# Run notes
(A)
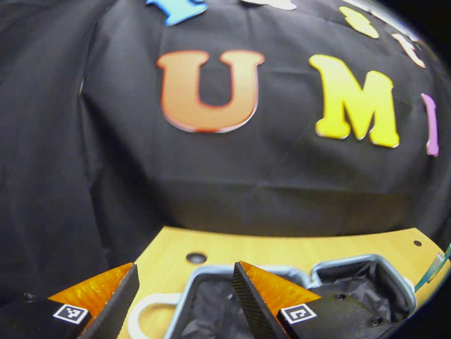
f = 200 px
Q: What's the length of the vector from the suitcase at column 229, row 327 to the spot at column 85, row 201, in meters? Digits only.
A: 0.526
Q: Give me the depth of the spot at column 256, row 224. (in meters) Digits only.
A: 0.569
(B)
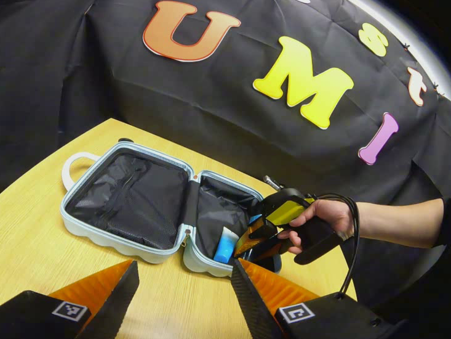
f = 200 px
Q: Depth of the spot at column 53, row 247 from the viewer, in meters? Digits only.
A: 0.196
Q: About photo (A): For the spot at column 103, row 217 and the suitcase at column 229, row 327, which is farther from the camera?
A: spot at column 103, row 217
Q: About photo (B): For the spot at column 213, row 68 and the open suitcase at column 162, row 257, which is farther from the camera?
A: spot at column 213, row 68
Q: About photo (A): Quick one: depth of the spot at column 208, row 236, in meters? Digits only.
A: 0.532
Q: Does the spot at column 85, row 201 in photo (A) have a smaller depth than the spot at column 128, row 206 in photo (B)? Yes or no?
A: No.
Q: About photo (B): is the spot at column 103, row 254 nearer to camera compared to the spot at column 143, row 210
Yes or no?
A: Yes.
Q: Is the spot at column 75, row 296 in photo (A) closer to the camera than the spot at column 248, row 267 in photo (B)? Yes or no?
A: Yes.
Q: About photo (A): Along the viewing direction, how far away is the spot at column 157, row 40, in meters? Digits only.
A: 0.456
